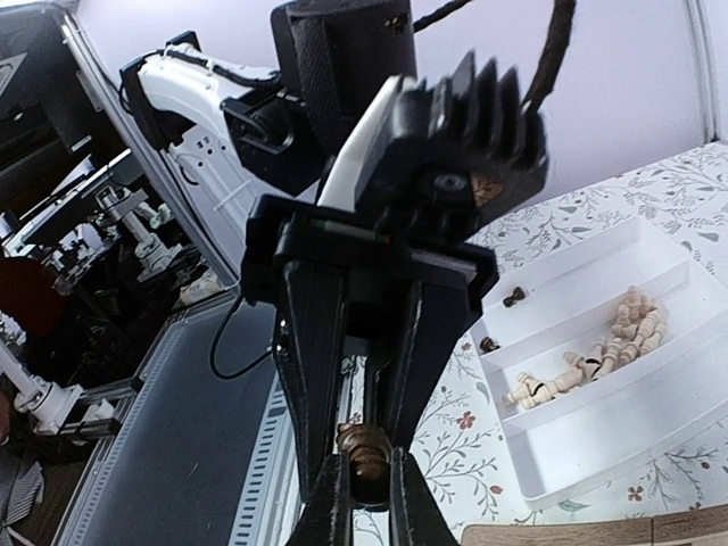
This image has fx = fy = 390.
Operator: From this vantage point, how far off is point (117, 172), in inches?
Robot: 28.5 in.
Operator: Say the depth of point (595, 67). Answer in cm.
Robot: 50.0 cm.
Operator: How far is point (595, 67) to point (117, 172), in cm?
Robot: 96.2 cm.
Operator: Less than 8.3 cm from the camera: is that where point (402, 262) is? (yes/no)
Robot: No.
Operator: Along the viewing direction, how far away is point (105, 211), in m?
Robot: 0.763 m.
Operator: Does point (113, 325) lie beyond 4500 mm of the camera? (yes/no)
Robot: No.
